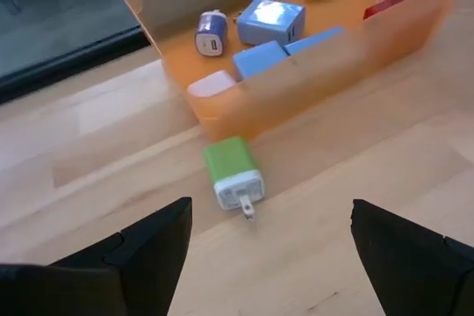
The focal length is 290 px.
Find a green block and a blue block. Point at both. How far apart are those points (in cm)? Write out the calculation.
Green block: at (228, 157), depth ≈ 19.2 cm
Blue block: at (257, 58), depth ≈ 24.8 cm
Difference in the image plane ≈ 9.0 cm
Depth difference = 24.8 - 19.2 = 5.6 cm
Total distance = √(difference in the image plane² + depth difference²) = √(9.0² + 5.6²) = 10.6 cm
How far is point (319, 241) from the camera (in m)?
0.187
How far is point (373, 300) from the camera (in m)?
0.165
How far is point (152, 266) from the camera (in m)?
0.072
